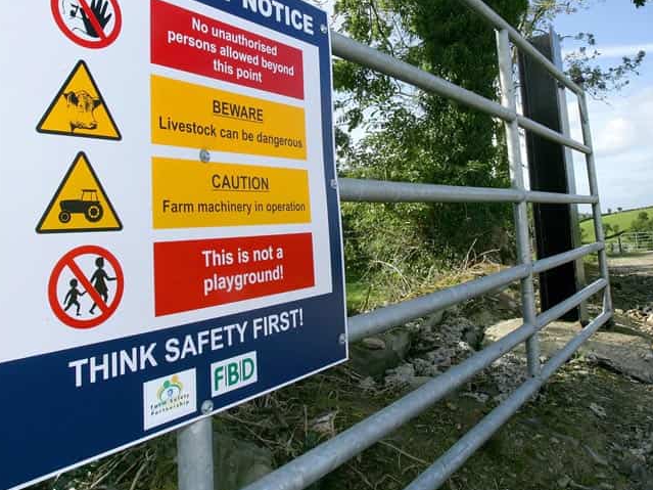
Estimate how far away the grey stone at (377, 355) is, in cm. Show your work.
Edges: (348, 363), (412, 340)
Actual span ~ 33.0 cm
Apparent span = sqrt((412 - 348)**2 + (363 - 340)**2) = 68 px
Focal length ~ 560 px
Distance = focal length * actual span / apparent span = 560 * 33.0 / 68 = 271.8 cm
